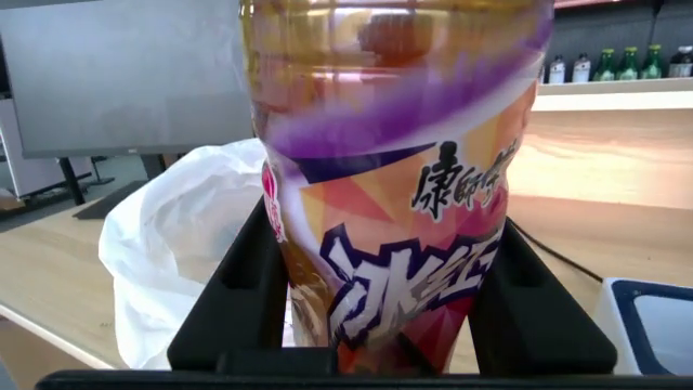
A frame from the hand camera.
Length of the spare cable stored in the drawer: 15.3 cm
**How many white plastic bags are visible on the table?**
There is one white plastic bag on the table.

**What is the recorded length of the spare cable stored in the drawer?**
15.3 cm

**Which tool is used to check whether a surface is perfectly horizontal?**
A spirit level

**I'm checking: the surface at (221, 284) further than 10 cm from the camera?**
Nope.

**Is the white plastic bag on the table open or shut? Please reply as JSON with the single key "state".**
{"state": "open"}

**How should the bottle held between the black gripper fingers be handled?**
It should be gripped firmly enough to prevent slipping, but not so tightly that its plastic sides are crushed.

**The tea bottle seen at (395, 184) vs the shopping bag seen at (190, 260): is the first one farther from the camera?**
Nope.

